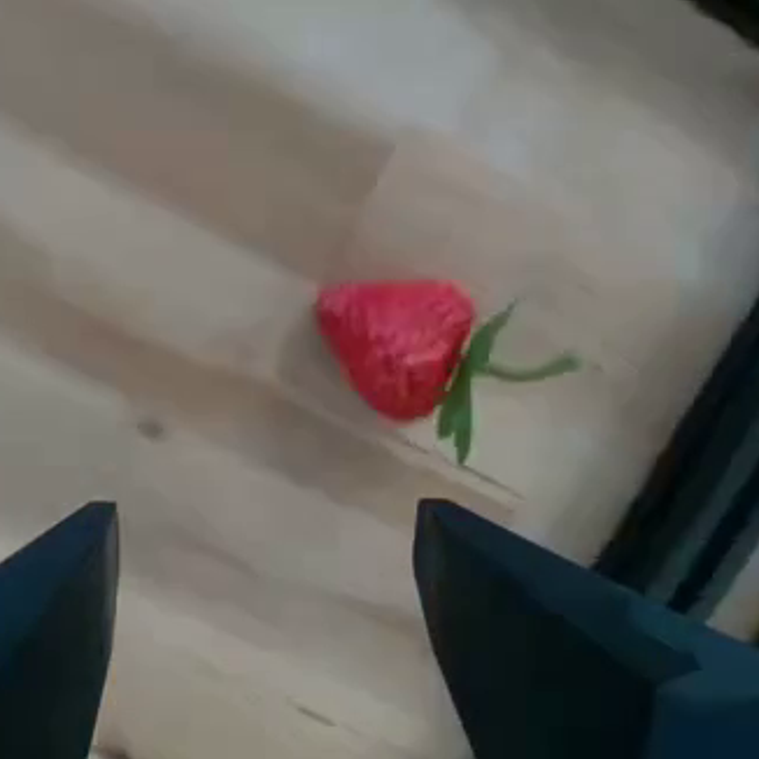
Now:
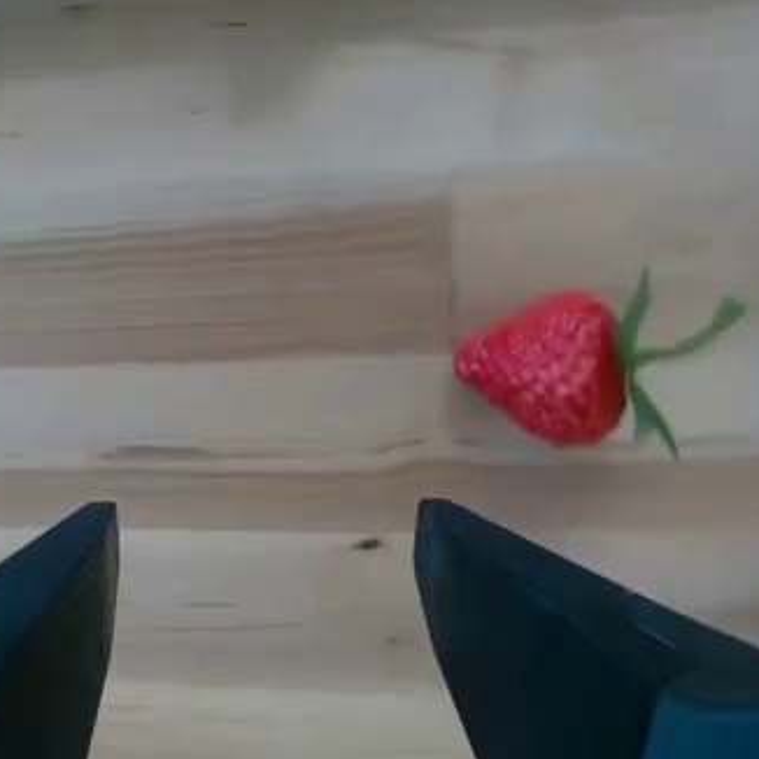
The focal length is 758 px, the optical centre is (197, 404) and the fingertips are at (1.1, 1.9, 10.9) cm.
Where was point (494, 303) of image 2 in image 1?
[378, 261]
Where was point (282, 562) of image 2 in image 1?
[68, 406]
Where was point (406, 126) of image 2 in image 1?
[392, 58]
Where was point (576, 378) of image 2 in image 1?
[427, 355]
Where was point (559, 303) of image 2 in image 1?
[441, 286]
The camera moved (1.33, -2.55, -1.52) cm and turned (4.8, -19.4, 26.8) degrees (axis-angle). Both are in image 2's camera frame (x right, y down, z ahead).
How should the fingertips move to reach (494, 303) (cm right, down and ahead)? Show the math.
In image 1: (378, 261)
Lens distortion: small
Without the rotation = (378, 261) rotated by (-4.8, 19.4, -26.8) degrees = (583, 172)
Shift in y = 172 − 303 = -131 px
Pixels from centre = 172 − 404 = -232 px
Depth = (focal length × move down − pixels from centre × move ahead) ÷ shift = (758 × (-2.55) − (-232) × (-1.52)) ÷ (-131) = (-1932.9 − 352.64) ÷ (-131) = -2285.54 ÷ (-131) = 17.4 cm
Right of the camera = (x − centre x) × depth ÷ focal length = (494 − 197) × 17.4 ÷ 758 = 6.8 cm
Down from the camera = (y − centre y) × depth ÷ focal length = (303 − 404) × 17.4 ÷ 758 = -2.3 cm
From the fingertips = (right, down, depth) − fingertips = (6.8, -2.3, 17.4) − (1.1, 1.9, 10.9) = (5.7, -4.2, 6.5) cm
Would the fingertips close on that exact spot? no
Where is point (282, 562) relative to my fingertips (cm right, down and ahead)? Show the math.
In image 1: (68, 406)
Lens distortion: small
Without the rotation = (68, 406) rotated by (-4.8, 19.4, -26.8) degrees = (348, 467)
Shift in y = 467 − 562 = -95 px
Pixels from centre = 467 − 404 = 63 px
Depth = (focal length × move down − pixels from centre × move ahead) ÷ shift = (758 × (-2.55) − 63 × (-1.52)) ÷ (-95) = (-1932.9 − (-95.76)) ÷ (-95) = -1837.14 ÷ (-95) = 19.3 cm
Right of the camera = (x − centre x) × depth ÷ focal length = (282 − 197) × 19.3 ÷ 758 = 2.2 cm
Down from the camera = (y − centre y) × depth ÷ focal length = (562 − 404) × 19.3 ÷ 758 = 4.0 cm
From the fingertips = (right, down, depth) − fingertips = (2.2, 4.0, 19.3) − (1.1, 1.9, 10.9) = (1.1, 2.1, 8.4) cm
Would the fingertips close on that exact spot? no
